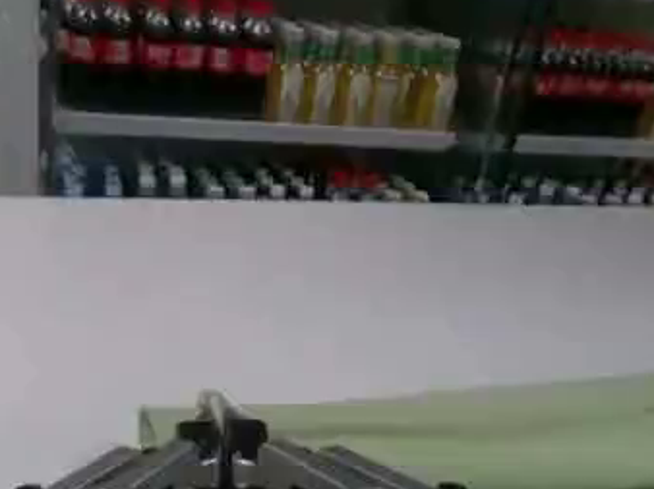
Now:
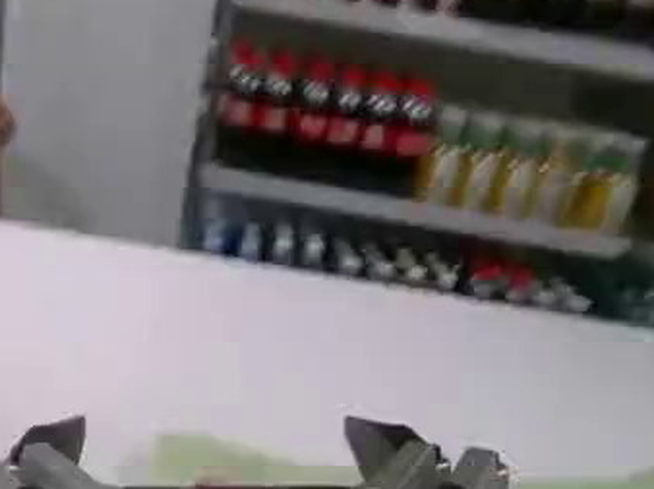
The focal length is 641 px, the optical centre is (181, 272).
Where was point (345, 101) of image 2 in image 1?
[188, 26]
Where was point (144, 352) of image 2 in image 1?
[62, 309]
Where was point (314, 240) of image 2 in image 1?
[176, 172]
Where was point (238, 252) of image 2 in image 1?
[106, 194]
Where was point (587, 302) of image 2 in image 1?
[426, 195]
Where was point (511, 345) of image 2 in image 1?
[407, 238]
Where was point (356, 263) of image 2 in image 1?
[221, 189]
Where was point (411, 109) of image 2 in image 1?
[252, 27]
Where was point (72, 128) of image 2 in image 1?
out of view
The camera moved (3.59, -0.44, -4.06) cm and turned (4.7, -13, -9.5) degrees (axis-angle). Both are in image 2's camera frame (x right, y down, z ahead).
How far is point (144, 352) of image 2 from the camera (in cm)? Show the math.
In image 1: (62, 309)
Lens distortion: small
With the camera's turn undone = (62, 309) rotated by (-4.7, 13, 9.5) degrees = (199, 353)
Disparity in x = 199 - 144 = 55 px
Pixels from centre = 199 - 181 = 18 px
Depth = (focal length * move right - pixels from centre * move ahead) / disparity = (641 * 3.59 - 18 * (-4.06)) / 55 = (2301.19 - (-73.08)) / 55 = 2374.27 / 55 = 43.2 cm
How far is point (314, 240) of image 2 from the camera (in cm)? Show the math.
In image 1: (176, 172)
Lens distortion: small
With the camera's turn undone = (176, 172) rotated by (-4.7, 13, 9.5) degrees = (335, 236)
Disparity in x = 335 - 314 = 21 px
Pixels from centre = 335 - 181 = 154 px
Depth = (focal length * move right - pixels from centre * move ahead) / disparity = (641 * 3.59 - 154 * (-4.06)) / 21 = (2301.19 - (-625.24)) / 21 = 2926.43 / 21 = 139.4 cm
